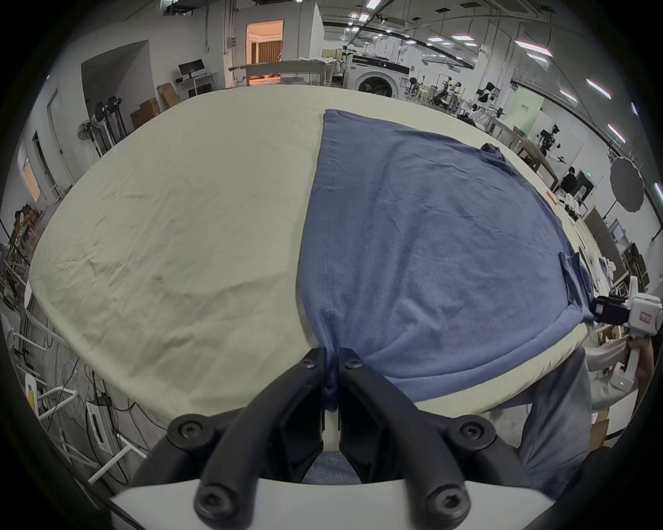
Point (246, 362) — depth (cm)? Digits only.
11.7

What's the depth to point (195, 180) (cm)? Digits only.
18.7

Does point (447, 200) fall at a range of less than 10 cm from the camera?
No.

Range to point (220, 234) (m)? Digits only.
0.150

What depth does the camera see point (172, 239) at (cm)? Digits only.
14.1

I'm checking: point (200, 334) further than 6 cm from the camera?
Yes.

